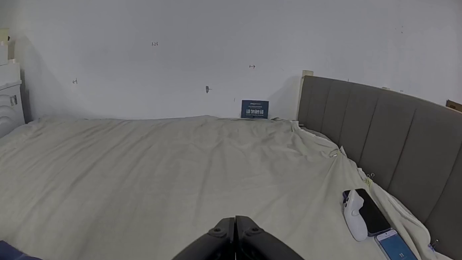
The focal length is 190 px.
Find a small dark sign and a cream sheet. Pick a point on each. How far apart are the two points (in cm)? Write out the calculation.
Small dark sign: pixel (250, 108), depth ≈ 121.8 cm
Cream sheet: pixel (102, 199), depth ≈ 38.7 cm
Gap in the image plane ≈ 54.8 cm
Depth gap = 121.8 - 38.7 = 83.1 cm
Straight-line distance = √(gap in the image plane² + depth gap²) = √(54.8² + 83.1²) = 99.5 cm
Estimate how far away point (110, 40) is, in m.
0.94
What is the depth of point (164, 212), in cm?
39.4
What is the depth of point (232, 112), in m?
1.22
